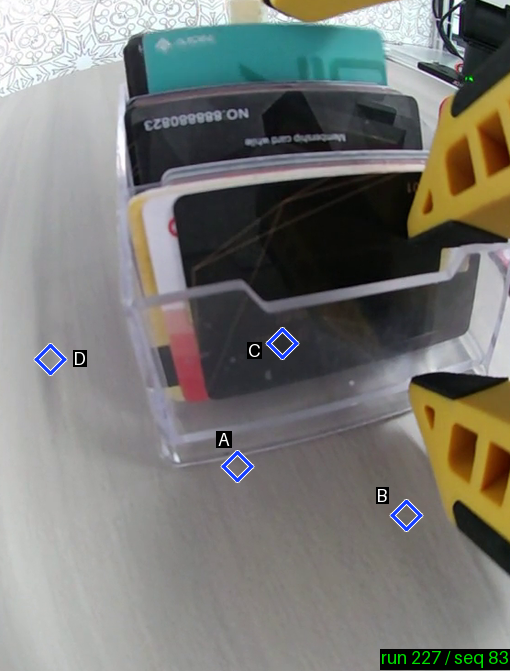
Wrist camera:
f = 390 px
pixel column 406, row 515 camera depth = 0.085 m
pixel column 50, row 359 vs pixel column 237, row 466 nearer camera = Pixel column 237, row 466
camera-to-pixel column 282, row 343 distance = 0.092 m
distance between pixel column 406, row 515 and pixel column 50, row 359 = 0.118 m
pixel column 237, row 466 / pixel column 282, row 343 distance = 0.034 m
